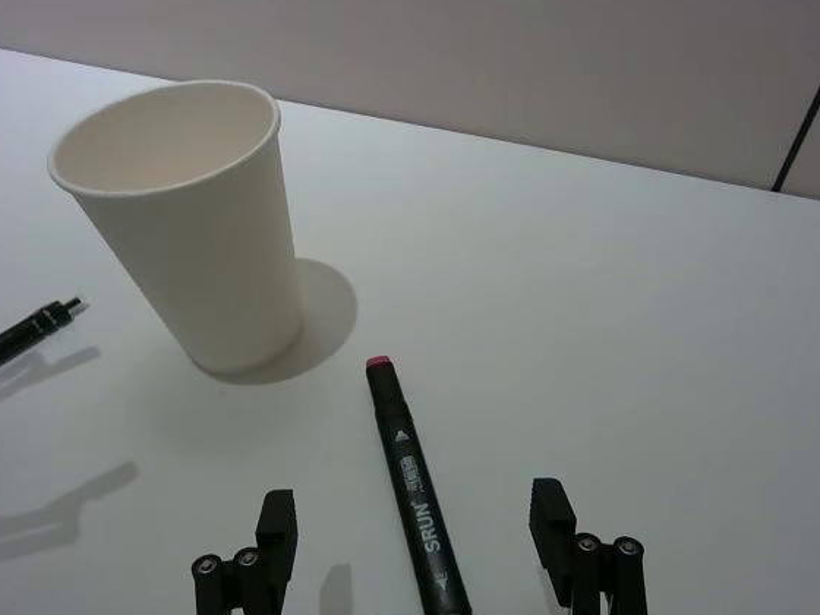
Checking the counter at (637, 318) against the cup at (199, 230), the one with less depth is the cup.
The counter at (637, 318) and the pen at (400, 435) are 14.7 cm apart.
For the cup at (199, 230), the width is 8.0 cm.
The real-world length of the cup at (199, 230) comes to approximately 12.6 cm.
The depth of the pen at (400, 435) is 24.7 cm.
